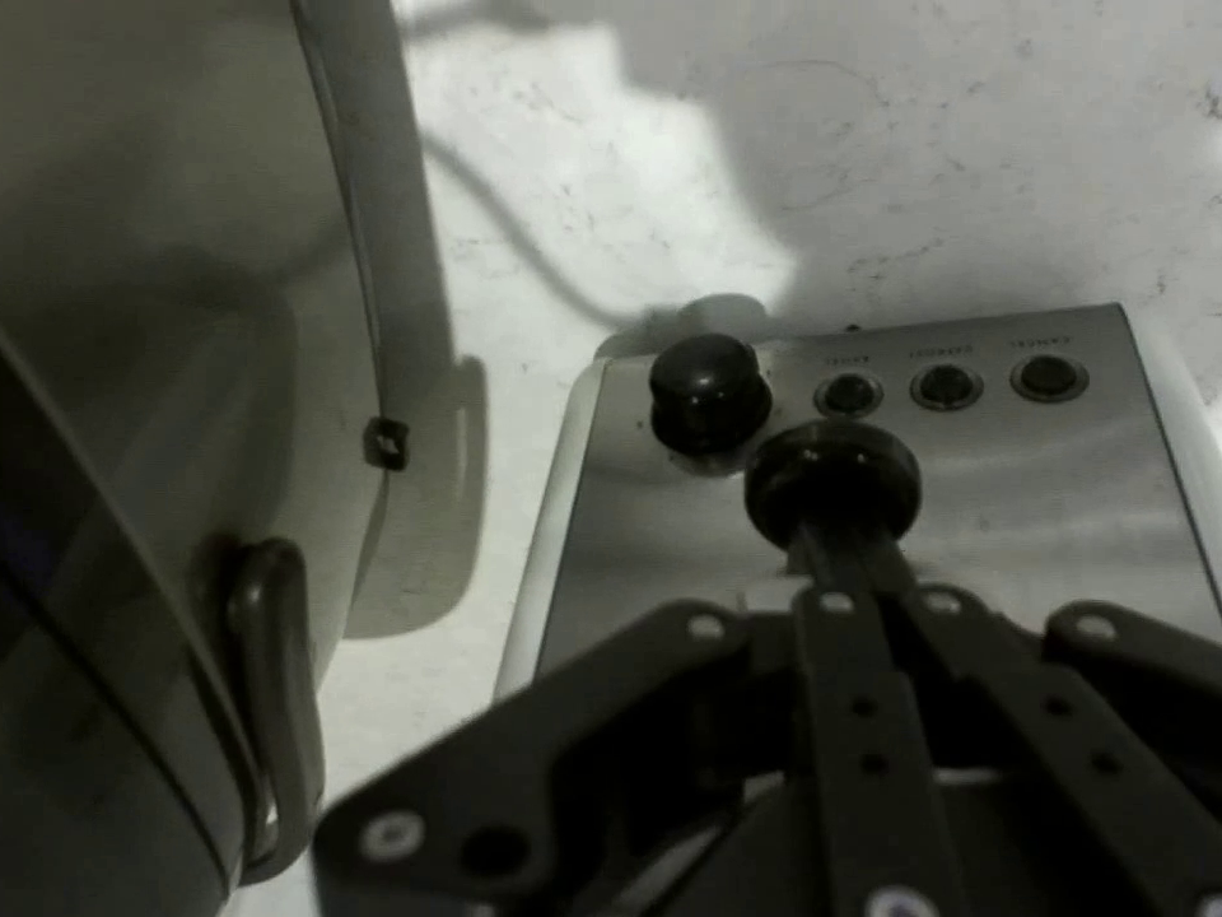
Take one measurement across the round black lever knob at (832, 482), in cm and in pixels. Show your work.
Actual size ≈ 3.2 cm
Opposite edges: (744, 489), (921, 475)
Apparent size = √((921 - 744)² + (489 - 475)²) = 178 px
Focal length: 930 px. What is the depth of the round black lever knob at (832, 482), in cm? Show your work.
Distance from the camera = focal length × actual size / apparent size = 930 × 3.2 / 178 = 16.7 cm
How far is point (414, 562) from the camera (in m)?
0.385
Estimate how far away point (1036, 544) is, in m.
0.181
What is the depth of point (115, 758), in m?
0.149
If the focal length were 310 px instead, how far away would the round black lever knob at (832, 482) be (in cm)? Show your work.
Distance from the camera = focal length × actual size / apparent size = 310 × 3.2 / 178 = 5.6 cm
